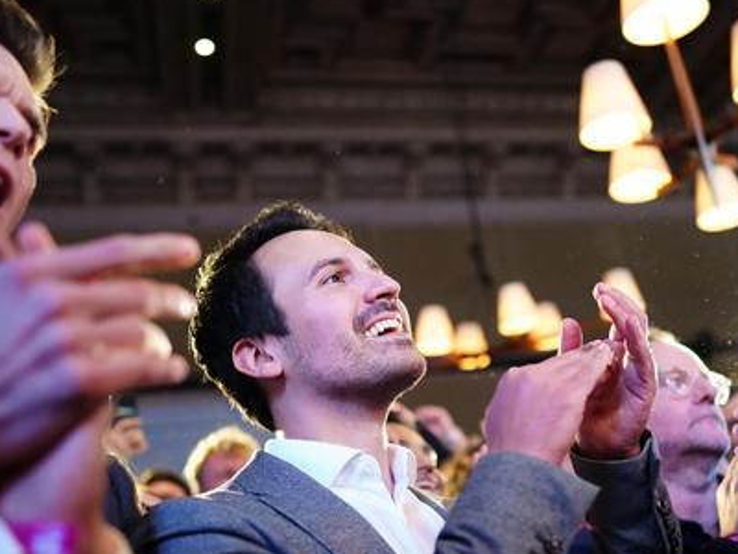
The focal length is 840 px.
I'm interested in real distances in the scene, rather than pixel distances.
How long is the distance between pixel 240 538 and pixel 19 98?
0.61 meters

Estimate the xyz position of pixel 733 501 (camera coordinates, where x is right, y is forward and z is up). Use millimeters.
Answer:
(782, 1728, -480)

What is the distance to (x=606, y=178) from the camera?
22.1ft

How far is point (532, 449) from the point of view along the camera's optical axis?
38.6 inches

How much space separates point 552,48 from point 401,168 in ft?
4.68

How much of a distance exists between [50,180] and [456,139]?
2956 mm

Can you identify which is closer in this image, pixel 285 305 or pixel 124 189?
pixel 285 305

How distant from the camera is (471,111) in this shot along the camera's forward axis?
637 centimetres

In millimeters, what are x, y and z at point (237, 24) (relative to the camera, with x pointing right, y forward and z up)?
(-744, 4970, 1431)

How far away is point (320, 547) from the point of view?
3.63 ft

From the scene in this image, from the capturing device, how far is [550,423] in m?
1.00

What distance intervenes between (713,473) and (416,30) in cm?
418

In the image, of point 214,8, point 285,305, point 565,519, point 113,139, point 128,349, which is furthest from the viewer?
point 113,139

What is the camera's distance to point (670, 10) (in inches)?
113

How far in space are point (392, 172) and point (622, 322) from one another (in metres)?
5.39

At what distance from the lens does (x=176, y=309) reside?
66 cm

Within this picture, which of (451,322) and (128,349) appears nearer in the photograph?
(128,349)

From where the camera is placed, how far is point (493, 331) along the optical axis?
6209 millimetres

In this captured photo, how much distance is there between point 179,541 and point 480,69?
17.9 ft

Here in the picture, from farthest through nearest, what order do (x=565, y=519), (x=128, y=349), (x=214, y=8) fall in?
(x=214, y=8) → (x=565, y=519) → (x=128, y=349)

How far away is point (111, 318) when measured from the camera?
1.99 ft

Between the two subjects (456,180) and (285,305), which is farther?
(456,180)

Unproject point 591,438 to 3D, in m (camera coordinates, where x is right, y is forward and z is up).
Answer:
(0.35, 1.30, -0.26)
